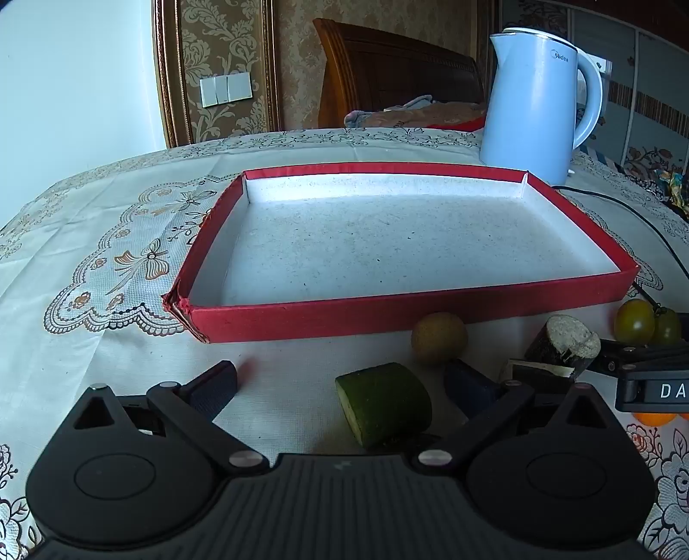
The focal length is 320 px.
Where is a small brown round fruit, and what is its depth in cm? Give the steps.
Position in the image: (440, 338)
Endpoints: (411, 345), (467, 331)
Span in the image = sqrt((467 - 411)**2 + (345 - 331)**2) = 58 px
True span ~ 2.9 cm
Distance from the camera = focal length * true span / span in the image = 320 * 2.9 / 58 = 16.0 cm
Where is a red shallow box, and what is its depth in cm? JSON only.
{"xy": [387, 313], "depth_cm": 16.3}
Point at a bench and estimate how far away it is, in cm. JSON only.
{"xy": [107, 345], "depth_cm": 16.5}
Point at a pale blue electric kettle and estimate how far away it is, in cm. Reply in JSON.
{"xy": [538, 104], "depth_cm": 33.2}
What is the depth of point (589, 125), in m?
0.362
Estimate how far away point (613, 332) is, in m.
0.167
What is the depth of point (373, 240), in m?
0.252
